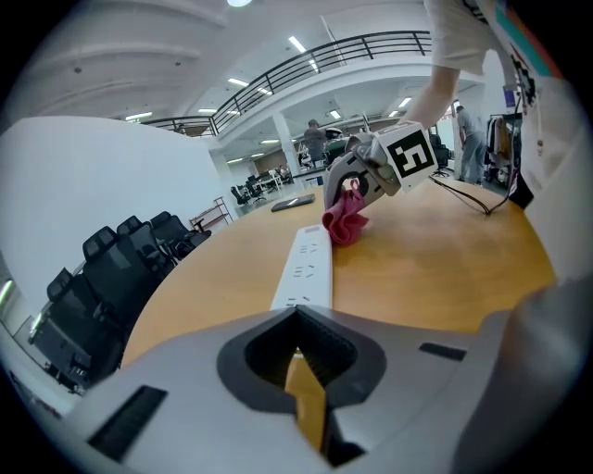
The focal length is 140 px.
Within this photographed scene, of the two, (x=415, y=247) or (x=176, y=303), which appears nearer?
(x=415, y=247)

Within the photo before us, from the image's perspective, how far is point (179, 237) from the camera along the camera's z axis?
1524 millimetres

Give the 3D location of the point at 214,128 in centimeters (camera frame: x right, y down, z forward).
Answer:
(-230.4, -310.5, 301.7)

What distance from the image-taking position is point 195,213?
1.969 meters

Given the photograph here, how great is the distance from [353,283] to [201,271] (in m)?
0.330

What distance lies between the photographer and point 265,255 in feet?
0.892

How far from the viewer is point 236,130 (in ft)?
9.764

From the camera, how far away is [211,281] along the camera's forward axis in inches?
9.68

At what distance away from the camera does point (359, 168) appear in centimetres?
19.8

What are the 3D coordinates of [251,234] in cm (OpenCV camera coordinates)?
(-12.9, -1.0, 39.4)

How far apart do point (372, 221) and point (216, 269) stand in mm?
342

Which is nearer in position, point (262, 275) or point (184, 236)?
point (262, 275)

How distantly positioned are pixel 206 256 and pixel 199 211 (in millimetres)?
2208

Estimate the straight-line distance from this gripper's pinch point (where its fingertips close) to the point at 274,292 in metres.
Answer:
0.083

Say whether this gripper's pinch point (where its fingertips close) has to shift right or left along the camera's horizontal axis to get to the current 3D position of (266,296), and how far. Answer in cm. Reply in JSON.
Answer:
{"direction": "left", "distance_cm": 4.8}

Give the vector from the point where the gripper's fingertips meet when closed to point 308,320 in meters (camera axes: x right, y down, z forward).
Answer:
(0.000, 0.002, -0.024)

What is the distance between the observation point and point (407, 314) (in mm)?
101

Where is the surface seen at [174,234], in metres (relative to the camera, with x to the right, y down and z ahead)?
(-1.603, -0.044, 1.510)

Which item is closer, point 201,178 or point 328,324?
point 328,324

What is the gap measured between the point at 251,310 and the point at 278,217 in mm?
329

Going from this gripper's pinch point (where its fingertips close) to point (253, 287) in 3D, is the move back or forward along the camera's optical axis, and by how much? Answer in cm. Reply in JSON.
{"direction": "forward", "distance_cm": 9.2}

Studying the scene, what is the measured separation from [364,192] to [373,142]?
82 mm

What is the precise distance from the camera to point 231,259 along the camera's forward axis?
300 millimetres

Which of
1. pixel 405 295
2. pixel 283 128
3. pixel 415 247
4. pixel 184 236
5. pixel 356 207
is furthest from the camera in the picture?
pixel 283 128

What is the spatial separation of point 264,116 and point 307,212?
3.673m

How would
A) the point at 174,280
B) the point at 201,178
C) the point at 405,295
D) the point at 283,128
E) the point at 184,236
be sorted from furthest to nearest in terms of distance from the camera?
1. the point at 283,128
2. the point at 201,178
3. the point at 184,236
4. the point at 174,280
5. the point at 405,295

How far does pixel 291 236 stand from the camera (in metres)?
0.305
